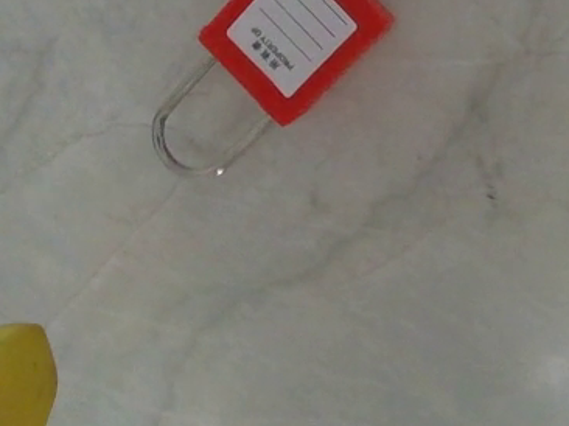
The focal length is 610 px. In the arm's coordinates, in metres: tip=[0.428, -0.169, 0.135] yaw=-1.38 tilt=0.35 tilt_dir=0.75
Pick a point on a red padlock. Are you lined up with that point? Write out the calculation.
Red padlock: pixel (300, 22)
Spot straight below the gripper: (415, 181)
Error right in the image ≈ -0.032 m
Error up in the image ≈ 0.052 m
Image right, in the arm's axes = (cos(yaw), sin(yaw)) = (cos(-1.38), sin(-1.38)) = (0.190, -0.982)
Image up, in the arm's axes = (-sin(yaw), cos(yaw)) = (0.982, 0.190)
Move = error right × image right + error up × image up = -0.032 × (0.190, -0.982) + 0.052 × (0.982, 0.190) = (0.045, 0.041) m
New position = tip + move = (0.428, -0.169) + (0.045, 0.041) = (0.473, -0.128) m
Distance to move = √(0.045² + 0.041²) = 0.061 m
Lined up (within 0.02 m)? 0.061 ≥ 0.02, so no
